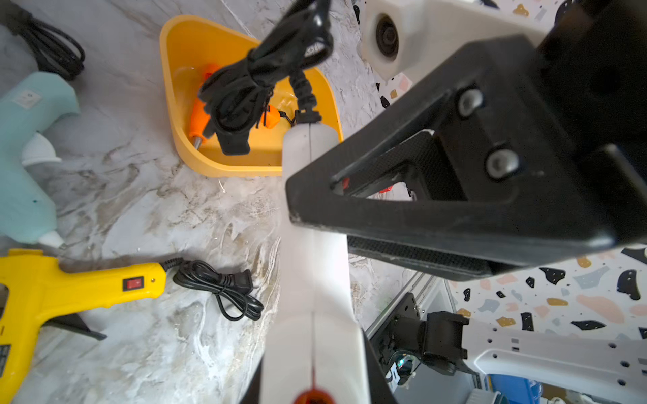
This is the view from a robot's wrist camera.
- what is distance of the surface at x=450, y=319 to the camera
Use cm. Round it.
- 39 centimetres
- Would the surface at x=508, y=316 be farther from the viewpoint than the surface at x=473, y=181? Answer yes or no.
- yes
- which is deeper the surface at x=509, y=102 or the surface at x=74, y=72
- the surface at x=74, y=72
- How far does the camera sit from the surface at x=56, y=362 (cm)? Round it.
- 19 centimetres
